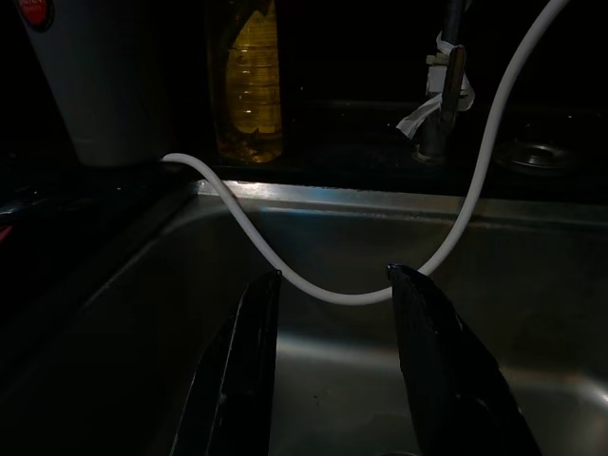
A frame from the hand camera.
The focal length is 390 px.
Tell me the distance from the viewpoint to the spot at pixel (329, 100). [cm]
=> 44.3 cm
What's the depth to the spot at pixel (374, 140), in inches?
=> 17.6 in
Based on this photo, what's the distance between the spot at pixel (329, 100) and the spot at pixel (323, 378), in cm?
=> 31.4 cm
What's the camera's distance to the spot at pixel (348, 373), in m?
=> 0.420 m
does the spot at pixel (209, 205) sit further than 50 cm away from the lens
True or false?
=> false
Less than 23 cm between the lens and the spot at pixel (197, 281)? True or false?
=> false
